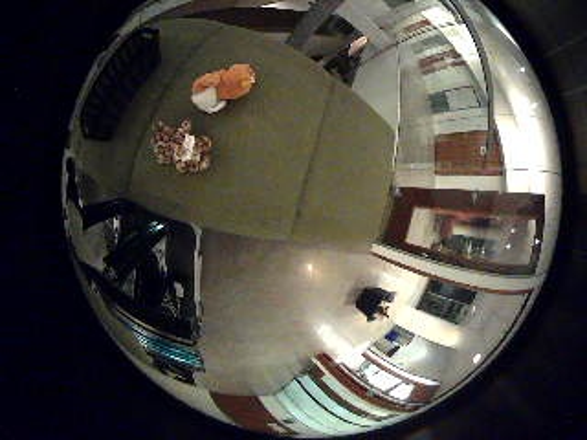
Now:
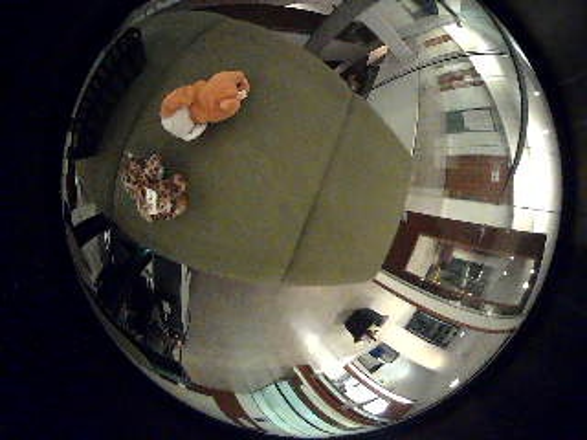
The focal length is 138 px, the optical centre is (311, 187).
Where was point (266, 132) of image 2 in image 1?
[269, 108]
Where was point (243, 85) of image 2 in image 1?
[251, 73]
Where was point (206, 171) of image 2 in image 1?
[224, 138]
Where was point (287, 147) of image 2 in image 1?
[286, 119]
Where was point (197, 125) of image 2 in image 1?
[219, 101]
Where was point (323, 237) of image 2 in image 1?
[323, 193]
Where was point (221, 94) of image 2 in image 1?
[240, 77]
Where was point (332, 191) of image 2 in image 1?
[326, 154]
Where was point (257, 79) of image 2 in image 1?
[259, 70]
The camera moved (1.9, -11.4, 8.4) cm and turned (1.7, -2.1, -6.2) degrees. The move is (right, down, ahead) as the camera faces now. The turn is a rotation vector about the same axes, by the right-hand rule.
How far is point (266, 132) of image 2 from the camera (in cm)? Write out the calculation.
In image 1: (269, 108)
Lens distortion: too large to triangulate
Estimated depth ≈ 31.1 cm
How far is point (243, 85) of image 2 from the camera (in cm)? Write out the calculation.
In image 1: (251, 73)
Lens distortion: too large to triangulate
Estimated depth ≈ 23.5 cm
